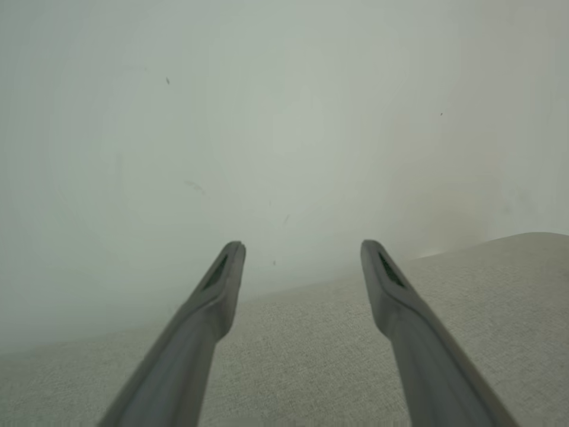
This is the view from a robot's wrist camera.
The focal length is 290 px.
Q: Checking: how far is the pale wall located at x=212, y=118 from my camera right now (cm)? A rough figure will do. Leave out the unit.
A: 47
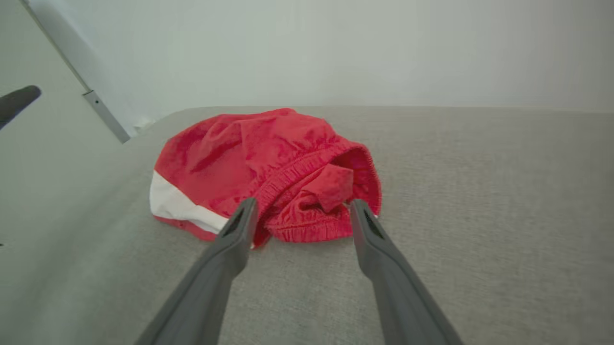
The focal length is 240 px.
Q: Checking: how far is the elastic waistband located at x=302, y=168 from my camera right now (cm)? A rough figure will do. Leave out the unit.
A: 19
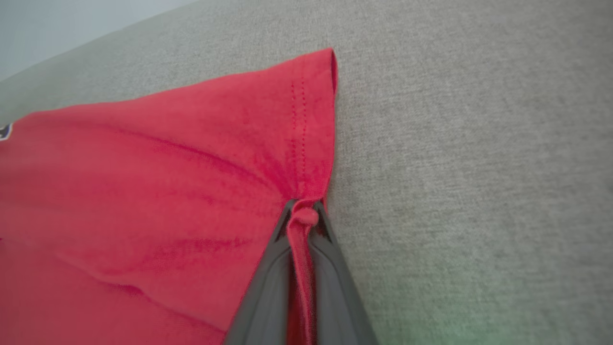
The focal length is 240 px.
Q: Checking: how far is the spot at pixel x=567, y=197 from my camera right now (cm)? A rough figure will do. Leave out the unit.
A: 7
